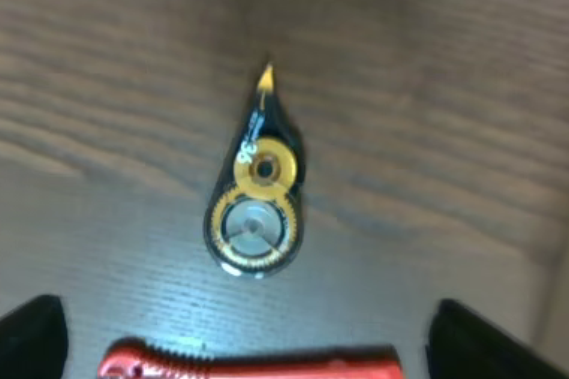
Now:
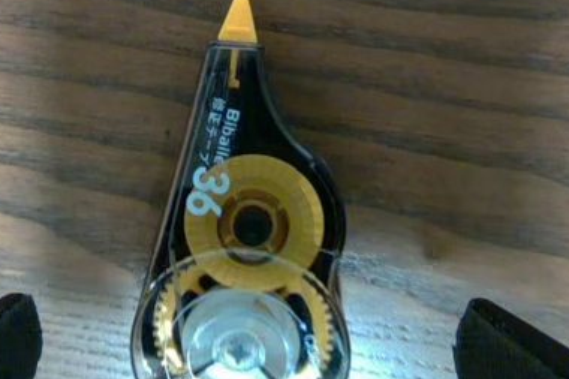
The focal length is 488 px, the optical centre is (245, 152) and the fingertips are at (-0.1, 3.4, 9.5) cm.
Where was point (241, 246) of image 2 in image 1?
[259, 177]
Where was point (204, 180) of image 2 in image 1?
[245, 147]
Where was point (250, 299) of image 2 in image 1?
[260, 204]
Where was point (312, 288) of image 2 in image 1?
[288, 200]
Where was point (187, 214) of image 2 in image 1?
[236, 162]
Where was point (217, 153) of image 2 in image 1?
[252, 136]
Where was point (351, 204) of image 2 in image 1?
[309, 165]
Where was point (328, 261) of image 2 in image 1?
[297, 187]
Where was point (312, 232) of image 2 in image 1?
[290, 174]
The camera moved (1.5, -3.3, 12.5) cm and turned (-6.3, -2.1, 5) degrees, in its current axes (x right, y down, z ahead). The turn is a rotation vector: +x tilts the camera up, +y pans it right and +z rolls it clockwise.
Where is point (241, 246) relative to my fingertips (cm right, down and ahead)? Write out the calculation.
In image 1: (259, 177)
Lens distortion: small
Without the rotation = (259, 177) rotated by (6.3, 2.1, -5) degrees = (277, 121)
Parallax in y = 121 − 246 = -125 px
Pixels from centre = 121 − 152 = -31 px
Depth = (focal length × move down − pixels from centre × move ahead) ÷ parallax = (488 × (-3.3) − (-31) × 12.5) ÷ (-125) = (-1610.4 − (-387.5)) ÷ (-125) = -1222.9 ÷ (-125) = 9.8 cm
Right of the camera = (x − centre x) × depth ÷ focal length = (241 − 245) × 9.8 ÷ 488 = -0.1 cm
Down from the camera = (y − centre y) × depth ÷ focal length = (246 − 152) × 9.8 ÷ 488 = 1.9 cm
Offset = (right, down, depth) − fingertips = (-0.1, 1.9, 9.8) − (-0.1, 3.4, 9.5) = (0.0, -1.5, 0.3) cm
Between the fingers? maybe
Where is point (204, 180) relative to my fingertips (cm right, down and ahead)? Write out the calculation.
In image 1: (245, 147)
Lens distortion: small
Without the rotation = (245, 147) rotated by (6.3, 2.1, -5) degrees = (260, 92)
Parallax in y = 92 − 180 = -88 px
Pixels from centre = 92 − 152 = -60 px
Depth = (focal length × move down − pixels from centre × move ahead) ÷ parallax = (488 × (-3.3) − (-60) × 12.5) ÷ (-88) = (-1610.4 − (-750)) ÷ (-88) = -860.4 ÷ (-88) = 9.8 cm
Right of the camera = (x − centre x) × depth ÷ focal length = (204 − 245) × 9.8 ÷ 488 = -0.8 cm
Down from the camera = (y − centre y) × depth ÷ focal length = (180 − 152) × 9.8 ÷ 488 = 0.6 cm
Offset = (right, down, depth) − fingertips = (-0.8, 0.6, 9.8) − (-0.1, 3.4, 9.5) = (-0.7, -2.8, 0.3) cm
Between the fingers? no
